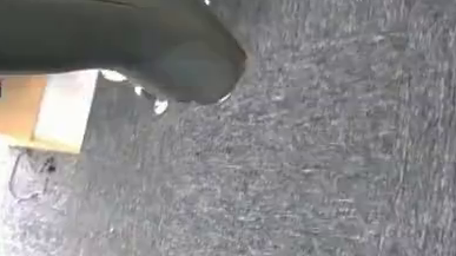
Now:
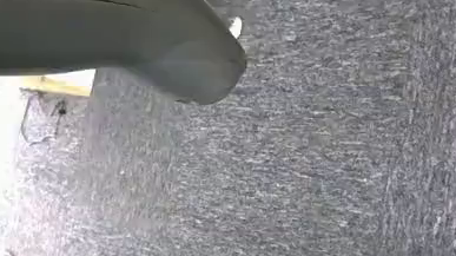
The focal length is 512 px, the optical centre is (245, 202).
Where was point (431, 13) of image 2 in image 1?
[417, 75]
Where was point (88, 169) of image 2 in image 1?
[77, 226]
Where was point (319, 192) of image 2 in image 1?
[312, 250]
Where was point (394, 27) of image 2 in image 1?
[381, 88]
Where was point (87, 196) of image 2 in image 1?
[76, 253]
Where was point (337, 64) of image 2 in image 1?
[326, 123]
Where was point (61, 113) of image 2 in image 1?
[50, 170]
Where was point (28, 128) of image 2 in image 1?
[17, 184]
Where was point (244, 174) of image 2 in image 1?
[236, 231]
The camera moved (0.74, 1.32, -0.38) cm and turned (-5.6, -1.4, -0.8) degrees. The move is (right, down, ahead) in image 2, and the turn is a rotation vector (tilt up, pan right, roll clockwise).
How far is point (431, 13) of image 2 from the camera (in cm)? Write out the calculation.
Match in image 1: (417, 75)
Lens distortion: small
Corrected for the turn = (417, 75) rotated by (5.6, 1.4, 0.8) degrees = (439, 22)
Parallax in y = 22 - 13 = 9 px, too small to triangulate
Depth ≈ 64.4 cm
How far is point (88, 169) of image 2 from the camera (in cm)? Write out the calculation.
Match in image 1: (77, 226)
Lens distortion: small
Corrected for the turn = (77, 226) rotated by (5.6, 1.4, 0.8) degrees = (91, 174)
Parallax in y = 174 - 169 = 5 px, too small to triangulate
Depth ≈ 125.9 cm
